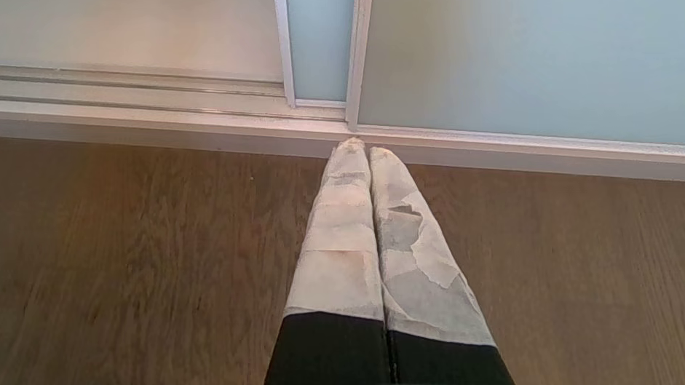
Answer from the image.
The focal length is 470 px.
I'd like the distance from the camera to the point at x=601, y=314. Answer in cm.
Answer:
71.5
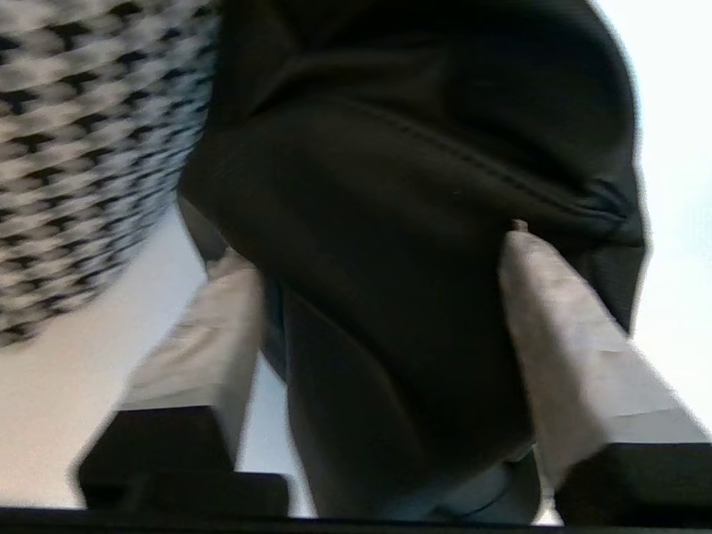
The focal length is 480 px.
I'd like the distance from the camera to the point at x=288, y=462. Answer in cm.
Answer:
27.9
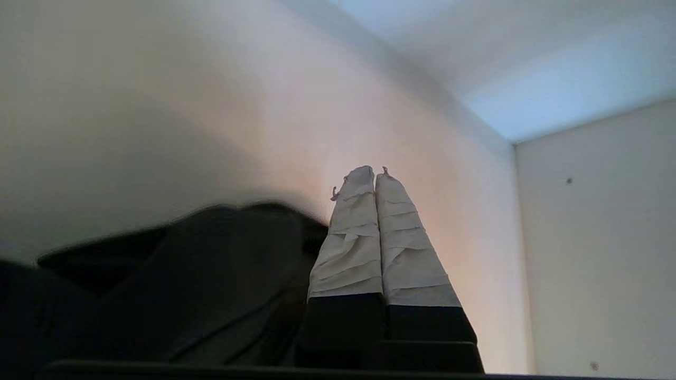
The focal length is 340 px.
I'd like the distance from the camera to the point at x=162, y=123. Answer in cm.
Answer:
27.9
